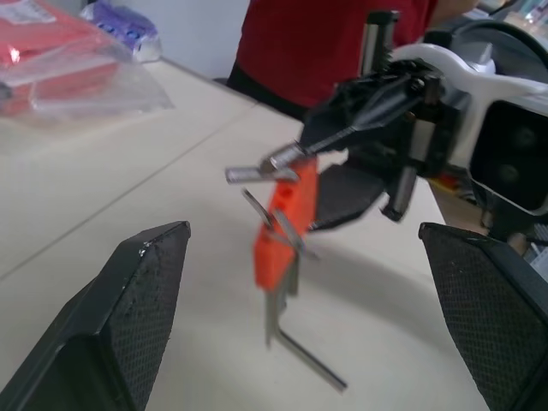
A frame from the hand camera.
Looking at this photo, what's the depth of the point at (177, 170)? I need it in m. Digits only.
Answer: 0.351
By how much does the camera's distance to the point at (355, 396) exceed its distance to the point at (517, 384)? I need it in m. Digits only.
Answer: 0.146
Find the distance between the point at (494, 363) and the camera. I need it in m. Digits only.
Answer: 0.067
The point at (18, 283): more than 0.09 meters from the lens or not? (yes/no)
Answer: Yes
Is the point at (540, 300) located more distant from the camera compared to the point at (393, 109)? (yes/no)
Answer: No
